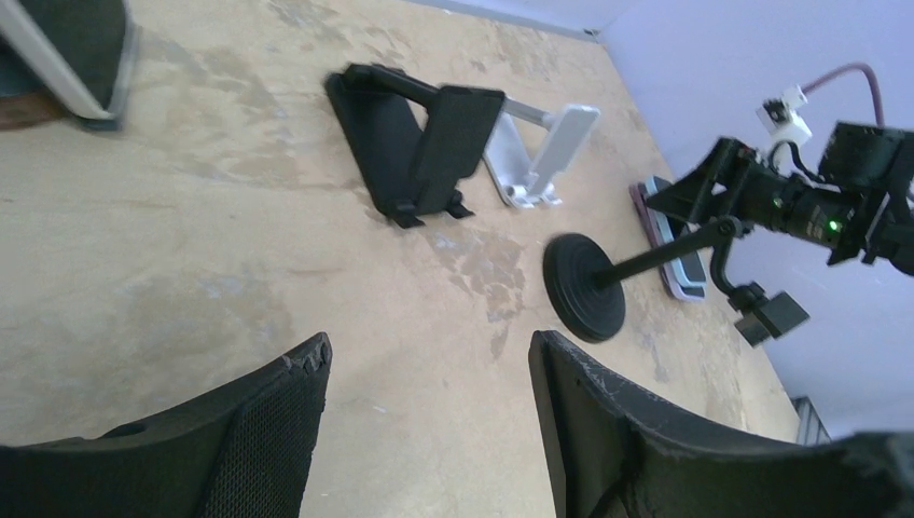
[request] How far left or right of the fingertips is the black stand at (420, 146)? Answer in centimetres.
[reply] Left: 1.9 centimetres.
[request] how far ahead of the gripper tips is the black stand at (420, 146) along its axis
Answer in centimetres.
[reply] 16.8 centimetres.
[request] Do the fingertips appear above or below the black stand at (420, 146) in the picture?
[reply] Below.
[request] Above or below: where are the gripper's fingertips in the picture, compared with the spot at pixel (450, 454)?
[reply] Above.
